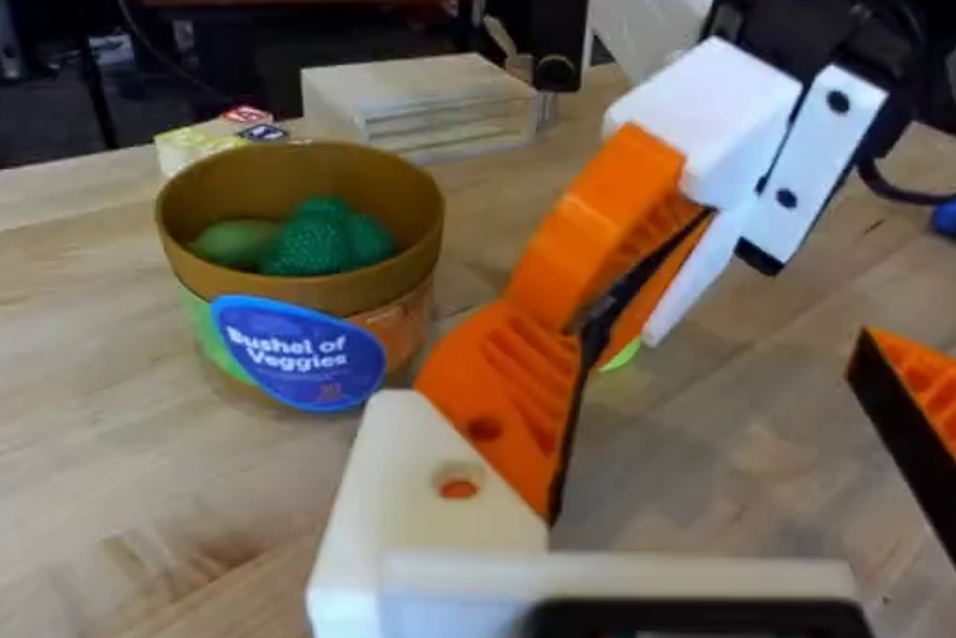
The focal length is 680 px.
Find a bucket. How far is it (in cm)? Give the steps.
Location: (266, 320)
Endpoints: (177, 277), (430, 277)
Size in the image = 430 − 177 = 253 px
True size ≈ 11.4 cm
Distance = focal length × true size ÷ size in the image = 680 × 11.4 ÷ 253 = 30.6 cm
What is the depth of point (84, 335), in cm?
38.8
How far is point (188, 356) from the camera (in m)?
0.386
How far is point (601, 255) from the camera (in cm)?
15.4
